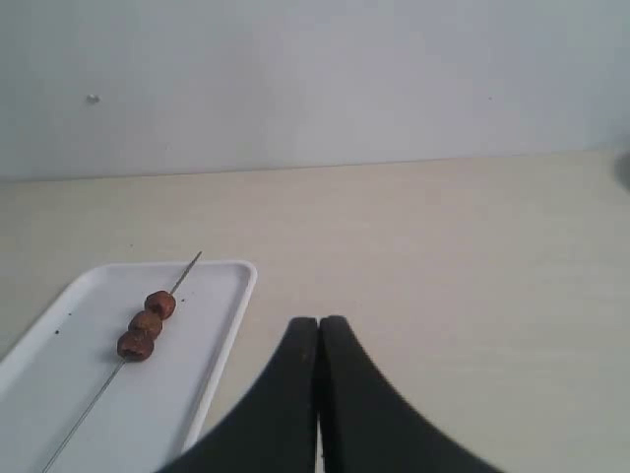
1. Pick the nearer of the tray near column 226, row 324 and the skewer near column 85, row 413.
The skewer
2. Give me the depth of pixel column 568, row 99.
590 mm
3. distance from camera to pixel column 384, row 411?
77 mm
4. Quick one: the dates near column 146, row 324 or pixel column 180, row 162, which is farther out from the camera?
Pixel column 180, row 162
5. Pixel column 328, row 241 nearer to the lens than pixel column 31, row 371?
Nope
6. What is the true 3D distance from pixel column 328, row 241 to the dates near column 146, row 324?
202 mm
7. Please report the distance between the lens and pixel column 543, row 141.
624 mm
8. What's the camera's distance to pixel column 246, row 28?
586 mm
